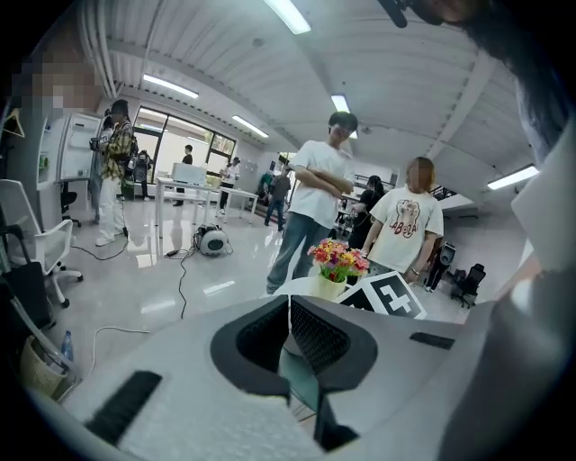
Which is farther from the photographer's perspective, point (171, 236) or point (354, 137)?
point (354, 137)

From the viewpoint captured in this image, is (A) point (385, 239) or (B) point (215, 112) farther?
(B) point (215, 112)

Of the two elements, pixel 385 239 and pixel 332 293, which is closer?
pixel 332 293

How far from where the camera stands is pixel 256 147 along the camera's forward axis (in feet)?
15.768

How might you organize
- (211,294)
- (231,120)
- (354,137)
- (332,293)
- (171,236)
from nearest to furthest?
(332,293), (211,294), (171,236), (354,137), (231,120)

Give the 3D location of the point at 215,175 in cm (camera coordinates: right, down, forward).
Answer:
(-265.9, -199.9, 444.3)

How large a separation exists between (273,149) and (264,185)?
4.701 ft

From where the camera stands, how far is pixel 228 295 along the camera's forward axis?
1.088 m

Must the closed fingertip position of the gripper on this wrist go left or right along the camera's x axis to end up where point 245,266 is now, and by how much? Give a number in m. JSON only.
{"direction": "left", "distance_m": 0.540}

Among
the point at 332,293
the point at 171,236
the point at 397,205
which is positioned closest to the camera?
the point at 332,293

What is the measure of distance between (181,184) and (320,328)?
6.997 feet

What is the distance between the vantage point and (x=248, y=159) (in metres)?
4.801

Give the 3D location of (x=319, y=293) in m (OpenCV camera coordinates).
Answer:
(0.097, 0.195, 0.391)

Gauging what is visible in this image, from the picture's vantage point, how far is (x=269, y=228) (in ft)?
11.643

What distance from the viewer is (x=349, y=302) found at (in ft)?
0.401

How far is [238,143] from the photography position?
14.192 feet

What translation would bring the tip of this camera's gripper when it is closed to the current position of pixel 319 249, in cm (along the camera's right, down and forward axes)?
(8.6, 0.7, 28.5)

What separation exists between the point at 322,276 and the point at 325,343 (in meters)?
0.354

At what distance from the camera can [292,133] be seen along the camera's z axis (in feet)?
12.209

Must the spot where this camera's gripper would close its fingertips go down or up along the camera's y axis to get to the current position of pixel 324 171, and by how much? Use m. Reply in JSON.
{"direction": "up", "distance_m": 0.437}

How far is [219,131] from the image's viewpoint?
3762 millimetres

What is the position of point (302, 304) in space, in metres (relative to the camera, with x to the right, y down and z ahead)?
(0.010, 0.054, 0.090)

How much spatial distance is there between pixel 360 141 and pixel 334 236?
2.633m

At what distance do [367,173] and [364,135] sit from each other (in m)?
1.430

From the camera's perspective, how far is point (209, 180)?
4348 mm

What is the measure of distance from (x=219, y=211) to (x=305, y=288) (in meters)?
3.738

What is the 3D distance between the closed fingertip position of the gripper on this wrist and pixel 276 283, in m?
1.137
